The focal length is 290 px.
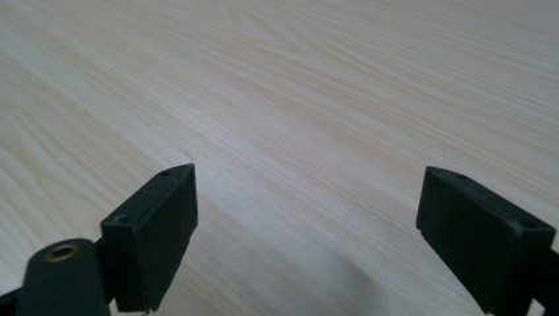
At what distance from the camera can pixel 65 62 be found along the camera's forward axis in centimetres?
18.5

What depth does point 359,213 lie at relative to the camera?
137 mm

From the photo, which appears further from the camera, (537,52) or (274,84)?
(537,52)

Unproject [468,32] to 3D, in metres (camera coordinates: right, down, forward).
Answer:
(0.169, -0.112, 0.254)

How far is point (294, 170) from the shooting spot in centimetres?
14.9

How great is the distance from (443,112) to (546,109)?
3.04 inches

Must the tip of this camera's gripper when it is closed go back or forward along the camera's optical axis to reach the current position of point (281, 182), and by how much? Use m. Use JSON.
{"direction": "forward", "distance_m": 0.032}

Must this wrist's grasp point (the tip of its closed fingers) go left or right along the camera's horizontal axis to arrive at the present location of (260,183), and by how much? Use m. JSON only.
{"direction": "left", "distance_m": 0.018}

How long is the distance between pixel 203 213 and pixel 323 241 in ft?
0.182

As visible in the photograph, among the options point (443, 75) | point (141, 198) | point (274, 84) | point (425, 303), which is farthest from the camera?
point (443, 75)

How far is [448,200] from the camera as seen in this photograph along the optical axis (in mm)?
82

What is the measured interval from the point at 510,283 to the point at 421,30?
242 mm

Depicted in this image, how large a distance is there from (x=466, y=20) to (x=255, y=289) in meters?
0.301

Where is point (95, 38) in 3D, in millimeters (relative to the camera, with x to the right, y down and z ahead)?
(-130, -85, 202)

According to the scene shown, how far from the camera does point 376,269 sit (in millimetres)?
122

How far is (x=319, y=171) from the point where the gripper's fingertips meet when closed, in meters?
0.039

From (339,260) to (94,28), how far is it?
231 millimetres

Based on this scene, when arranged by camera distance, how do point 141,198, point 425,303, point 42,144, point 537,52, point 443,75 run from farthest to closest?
point 537,52 > point 443,75 > point 42,144 > point 425,303 > point 141,198

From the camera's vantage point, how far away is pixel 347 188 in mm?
145

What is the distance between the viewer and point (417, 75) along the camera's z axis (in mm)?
208

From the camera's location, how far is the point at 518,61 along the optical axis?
23.2 centimetres

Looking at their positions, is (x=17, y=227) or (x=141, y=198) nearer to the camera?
(x=141, y=198)

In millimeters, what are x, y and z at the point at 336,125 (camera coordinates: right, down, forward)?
(34, -19, 171)

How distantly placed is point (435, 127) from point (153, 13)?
226mm

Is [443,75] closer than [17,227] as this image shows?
No

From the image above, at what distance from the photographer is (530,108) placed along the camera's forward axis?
19.6 cm

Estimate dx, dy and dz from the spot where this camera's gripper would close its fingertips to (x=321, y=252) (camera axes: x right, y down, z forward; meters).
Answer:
(0.009, 0.035, 0.012)
